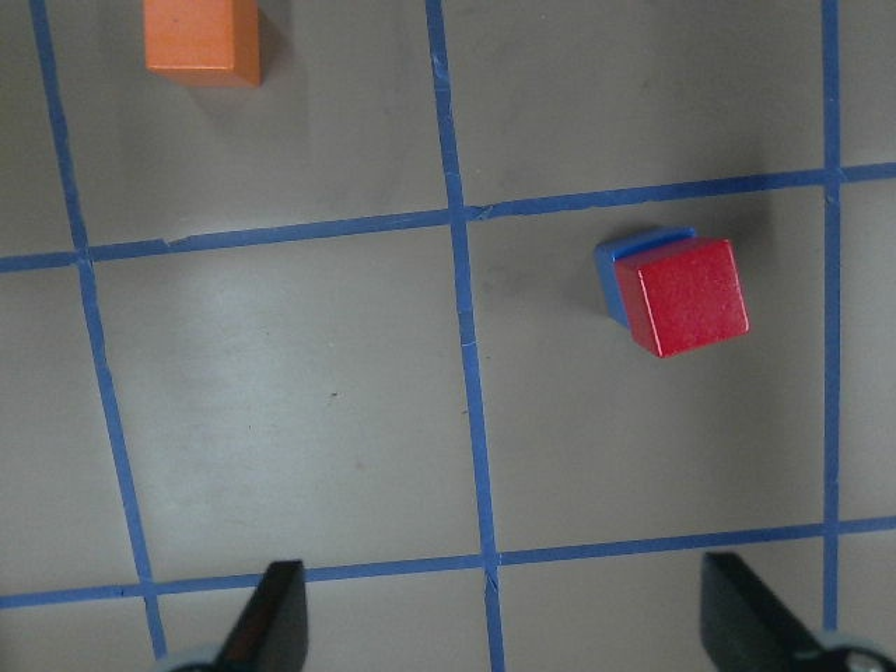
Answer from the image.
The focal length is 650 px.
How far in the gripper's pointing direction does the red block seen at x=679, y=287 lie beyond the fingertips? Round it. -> 7 inches
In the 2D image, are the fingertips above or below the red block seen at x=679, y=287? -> below
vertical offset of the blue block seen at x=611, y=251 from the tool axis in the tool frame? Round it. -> up by 3 inches
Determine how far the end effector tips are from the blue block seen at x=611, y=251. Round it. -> 10 inches
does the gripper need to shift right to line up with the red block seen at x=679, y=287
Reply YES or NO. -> YES
